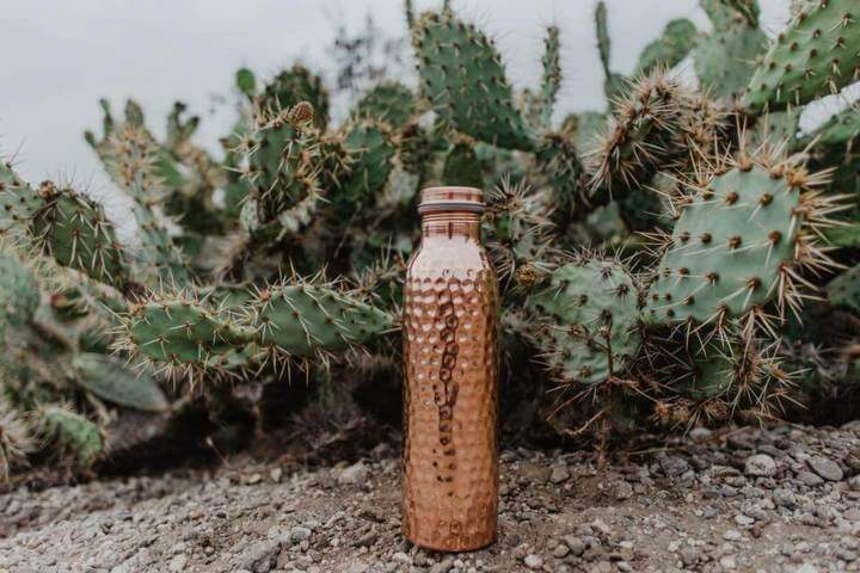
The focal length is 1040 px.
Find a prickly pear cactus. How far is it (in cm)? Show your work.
Location: (739, 244)
Edge pixels: (651, 320), (821, 177)
Span in the image = √((821 − 651)² + (320 − 177)²) = 222 px
Real span ≈ 16.5 cm
Depth = focal length × real span ÷ span in the image = 1040 × 16.5 ÷ 222 = 77.3 cm
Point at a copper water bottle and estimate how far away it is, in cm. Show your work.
Location: (449, 377)
Edge pixels: (449, 549), (453, 188)
Span in the image = √((453 − 449)² + (549 − 188)²) = 361 px
Real span ≈ 28.0 cm
Depth = focal length × real span ÷ span in the image = 1040 × 28.0 ÷ 361 = 80.7 cm
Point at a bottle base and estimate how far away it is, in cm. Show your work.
Location: (453, 542)
Edge pixels: (404, 535), (493, 542)
Span in the image = √((493 − 404)² + (542 − 535)²) = 89 px
Real span ≈ 7.0 cm
Depth = focal length × real span ÷ span in the image = 1040 × 7.0 ÷ 89 = 81.8 cm
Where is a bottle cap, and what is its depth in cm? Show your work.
Location: (452, 199)
Edge pixels: (421, 202), (483, 199)
Span in the image = √((483 − 421)² + (202 − 199)²) = 62 px
Real span ≈ 4.8 cm
Depth = focal length × real span ÷ span in the image = 1040 × 4.8 ÷ 62 = 80.5 cm
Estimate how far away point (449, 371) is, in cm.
79.6
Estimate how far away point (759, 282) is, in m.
0.75
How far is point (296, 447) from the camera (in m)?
1.13
